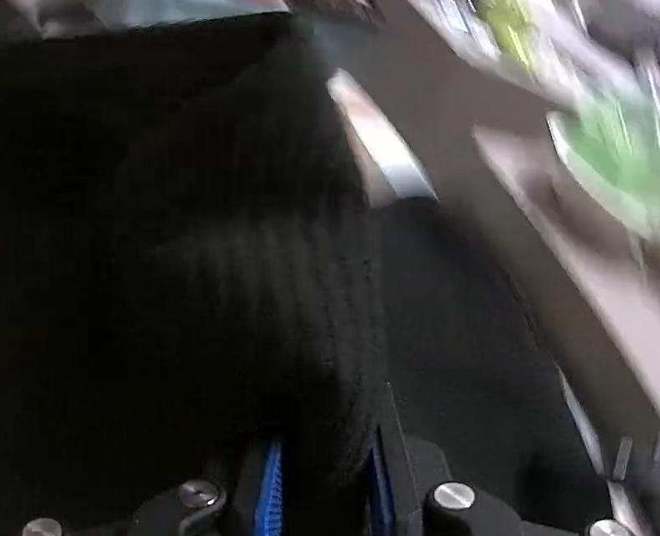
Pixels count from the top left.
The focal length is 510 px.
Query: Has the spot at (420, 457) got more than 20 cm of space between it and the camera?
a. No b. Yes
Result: a
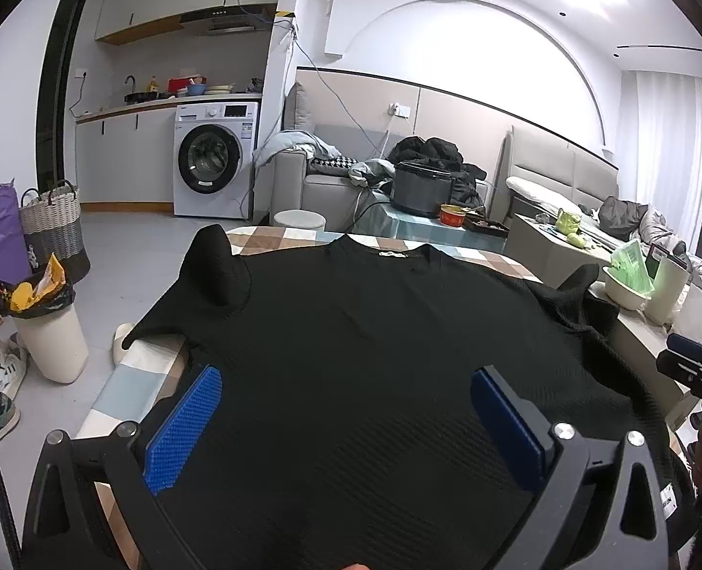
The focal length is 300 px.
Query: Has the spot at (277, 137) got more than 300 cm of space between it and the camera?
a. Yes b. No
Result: b
